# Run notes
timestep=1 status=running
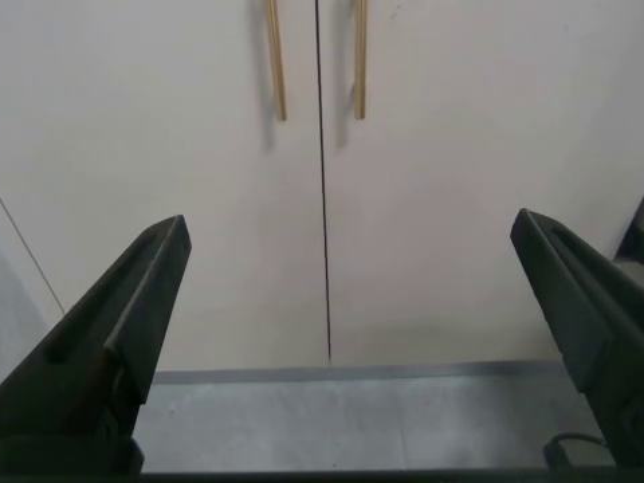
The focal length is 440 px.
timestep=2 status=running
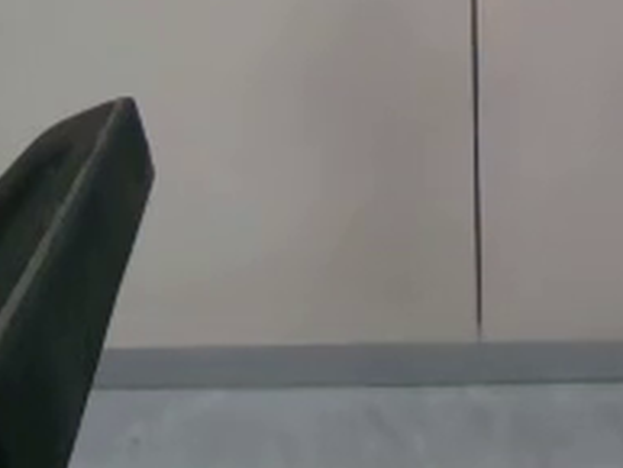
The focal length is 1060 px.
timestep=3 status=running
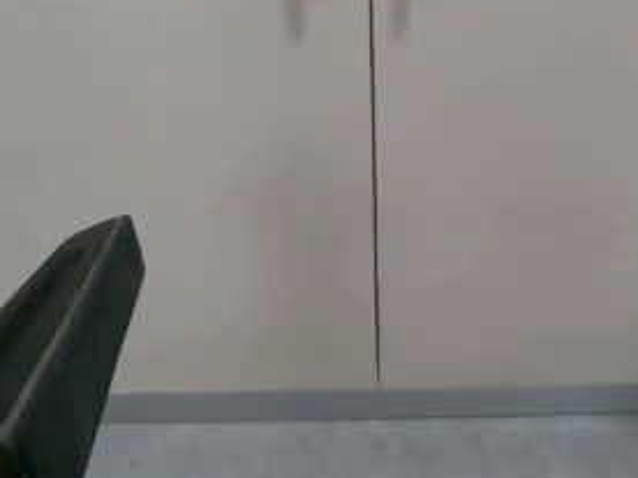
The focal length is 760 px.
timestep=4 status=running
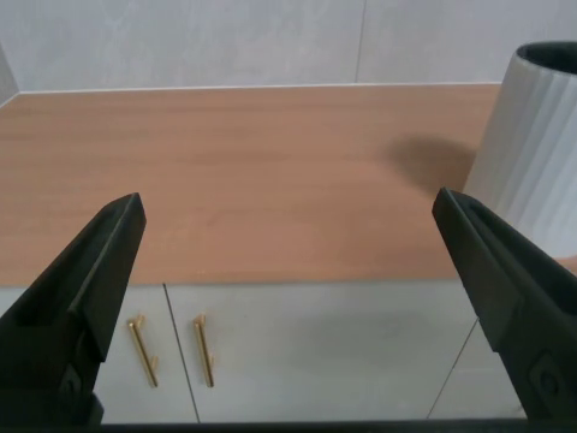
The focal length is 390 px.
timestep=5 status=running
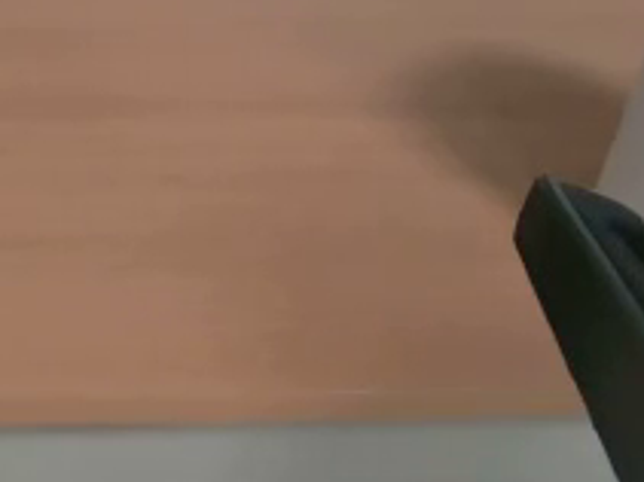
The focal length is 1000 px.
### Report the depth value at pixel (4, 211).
20.5 inches

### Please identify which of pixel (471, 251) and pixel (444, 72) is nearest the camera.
pixel (471, 251)

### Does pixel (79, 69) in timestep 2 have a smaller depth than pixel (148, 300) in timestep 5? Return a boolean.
false

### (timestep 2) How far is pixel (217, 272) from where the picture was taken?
33.2 inches

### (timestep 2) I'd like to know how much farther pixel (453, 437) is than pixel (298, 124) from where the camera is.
8.7 inches

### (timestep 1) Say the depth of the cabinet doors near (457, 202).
21.5 inches

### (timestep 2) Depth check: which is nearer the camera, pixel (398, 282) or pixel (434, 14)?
pixel (434, 14)

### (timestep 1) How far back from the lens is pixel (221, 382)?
35.3 inches

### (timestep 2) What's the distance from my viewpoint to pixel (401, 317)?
33.9 inches

